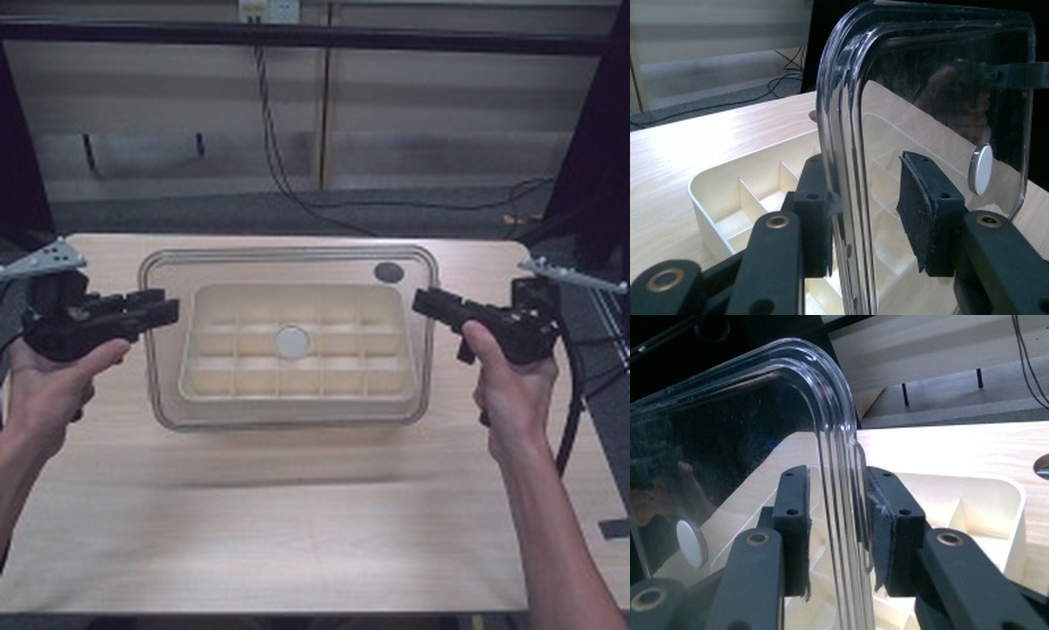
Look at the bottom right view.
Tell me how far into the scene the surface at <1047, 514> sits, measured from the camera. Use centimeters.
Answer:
31.5 cm.
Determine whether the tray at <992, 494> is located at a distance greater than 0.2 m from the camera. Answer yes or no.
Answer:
Yes.
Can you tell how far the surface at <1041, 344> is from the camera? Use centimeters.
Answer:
126.9 cm.
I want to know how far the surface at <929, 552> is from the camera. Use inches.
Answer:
2.9 in.
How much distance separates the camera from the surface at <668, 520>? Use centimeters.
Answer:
26.9 cm.
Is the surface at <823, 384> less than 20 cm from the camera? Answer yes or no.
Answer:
Yes.
